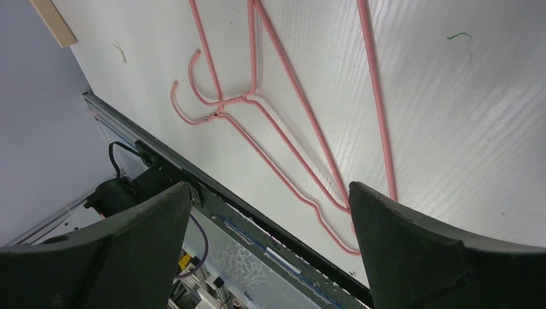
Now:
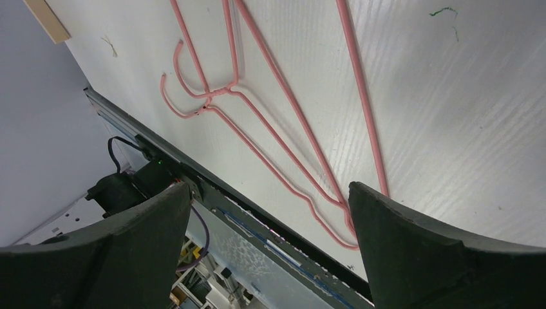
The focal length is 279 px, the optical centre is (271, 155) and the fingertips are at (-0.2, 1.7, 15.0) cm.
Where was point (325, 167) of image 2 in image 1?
[335, 174]
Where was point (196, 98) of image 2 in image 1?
[208, 105]
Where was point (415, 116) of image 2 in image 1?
[428, 127]
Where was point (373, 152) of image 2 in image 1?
[385, 160]
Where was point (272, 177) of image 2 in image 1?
[280, 184]
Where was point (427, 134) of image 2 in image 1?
[438, 144]
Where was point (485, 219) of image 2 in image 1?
[488, 224]
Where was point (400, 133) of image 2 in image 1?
[412, 143]
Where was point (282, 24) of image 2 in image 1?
[305, 39]
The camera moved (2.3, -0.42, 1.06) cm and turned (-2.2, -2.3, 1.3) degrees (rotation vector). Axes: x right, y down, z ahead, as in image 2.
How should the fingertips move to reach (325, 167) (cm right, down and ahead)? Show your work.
Match in image 1: (335, 174)
Lens distortion: small
With the camera's turn undone = (335, 174) rotated by (2.2, 2.3, -1.3) degrees = (347, 162)
Shift in x = 347 - 325 = 22 px
Pixels from centre = 347 - 271 = 76 px
Depth = (focal length × move right - pixels from centre × move ahead) / shift = (279 × 2.3 - 76 × 1.06) / 22 = (641.7 - 80.56) / 22 = 561.14 / 22 = 25.5 cm
Right of the camera = (x - centre x) × depth / focal length = (325 - 271) × 25.5 / 279 = 4.9 cm
Down from the camera = (y - centre y) × depth / focal length = (167 - 155) × 25.5 / 279 = 1.1 cm
From the fingertips = (right, down, depth) - fingertips = (4.9, 1.1, 25.5) - (-0.2, 1.7, 15.0) = (5.1, -0.6, 10.5) cm
Between the fingers? no
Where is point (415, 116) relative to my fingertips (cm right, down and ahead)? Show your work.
Match in image 1: (428, 127)
Lens distortion: small
With the camera's turn undone = (428, 127) rotated by (2.2, 2.3, -1.3) degrees = (443, 112)
Shift in x = 443 - 415 = 28 px
Pixels from centre = 443 - 271 = 172 px
Depth = (focal length × move right - pixels from centre × move ahead) / shift = (279 × 2.3 - 172 × 1.06) / 28 = (641.7 - 182.32) / 28 = 459.38 / 28 = 16.4 cm
Right of the camera = (x - centre x) × depth / focal length = (415 - 271) × 16.4 / 279 = 8.5 cm
Down from the camera = (y - centre y) × depth / focal length = (116 - 155) × 16.4 / 279 = -2.3 cm
From the fingertips = (right, down, depth) - fingertips = (8.5, -2.3, 16.4) - (-0.2, 1.7, 15.0) = (8.7, -4.0, 1.4) cm
Between the fingers? no
